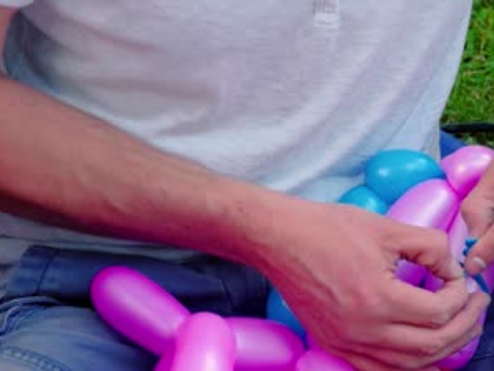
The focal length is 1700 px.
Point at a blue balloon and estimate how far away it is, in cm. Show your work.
Pixel: (400, 172)
Edge pixels: (365, 180), (438, 163)
Apparent size = √((438 - 365)² + (180 - 163)²) = 75 px
Real size ≈ 4.3 cm
Depth = focal length × real size / apparent size = 1700 × 4.3 / 75 = 97.5 cm
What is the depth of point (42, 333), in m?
0.91
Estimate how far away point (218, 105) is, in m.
0.94
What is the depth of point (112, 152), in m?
0.90
